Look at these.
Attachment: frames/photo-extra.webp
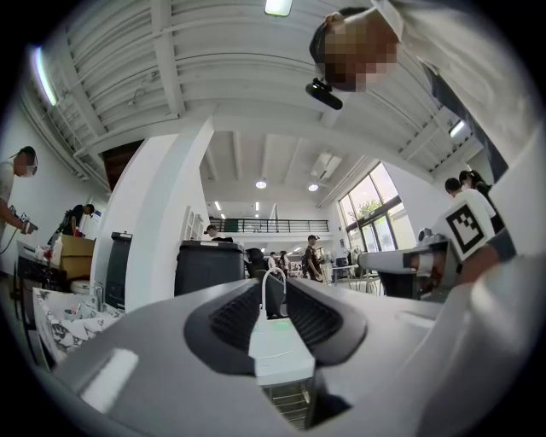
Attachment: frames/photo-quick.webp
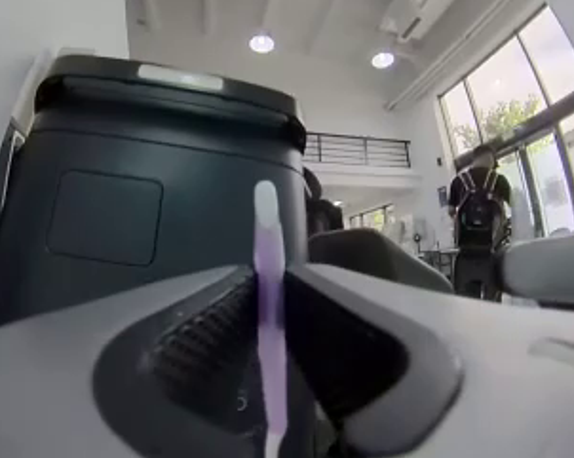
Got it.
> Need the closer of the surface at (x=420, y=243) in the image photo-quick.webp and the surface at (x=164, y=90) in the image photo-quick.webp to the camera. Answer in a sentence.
The surface at (x=164, y=90) in the image photo-quick.webp is the nearer one.
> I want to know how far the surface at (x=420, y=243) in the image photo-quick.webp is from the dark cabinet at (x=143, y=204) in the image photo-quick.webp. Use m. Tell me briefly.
~6.53 m
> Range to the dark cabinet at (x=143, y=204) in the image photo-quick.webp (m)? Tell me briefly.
Maybe 0.38 m.
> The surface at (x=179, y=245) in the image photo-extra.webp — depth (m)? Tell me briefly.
Maybe 0.83 m.
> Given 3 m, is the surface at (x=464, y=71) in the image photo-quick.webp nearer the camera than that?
Nope
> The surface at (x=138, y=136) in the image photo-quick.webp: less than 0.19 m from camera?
Nope
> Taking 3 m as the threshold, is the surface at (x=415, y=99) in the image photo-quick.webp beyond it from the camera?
Yep
